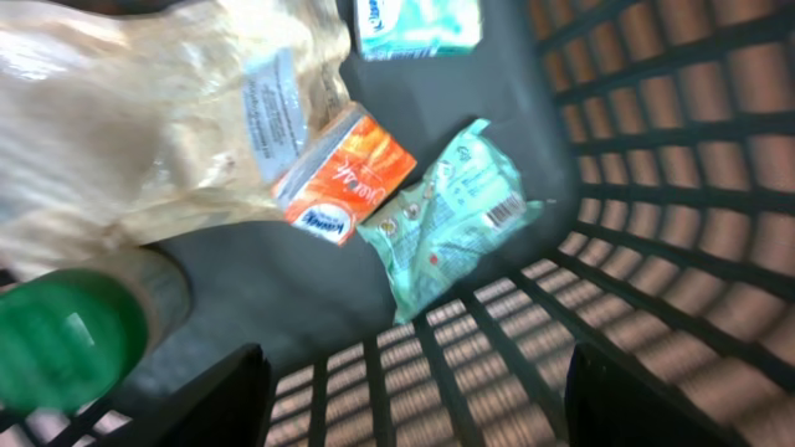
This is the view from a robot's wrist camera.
The orange packet at (348, 174) has a width of 5.2 centimetres.
When the mint-green packet at (454, 212) and the green cap at (68, 335) are compared by distance to the camera, the closer is the green cap.
The estimated depth of the teal-and-white pack at (416, 25) from the camera is 24.2 centimetres.
The overall length of the orange packet at (348, 174) works out to 7.6 centimetres.
